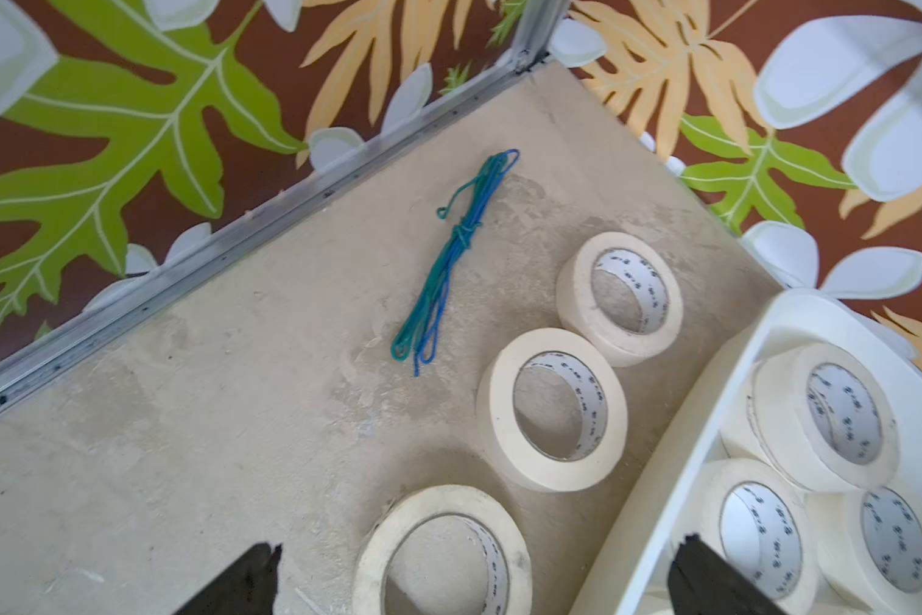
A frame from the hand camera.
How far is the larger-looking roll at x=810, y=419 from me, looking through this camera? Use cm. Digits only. 32.9
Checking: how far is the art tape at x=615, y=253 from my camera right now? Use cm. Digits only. 38.9
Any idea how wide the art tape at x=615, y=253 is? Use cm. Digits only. 11.4
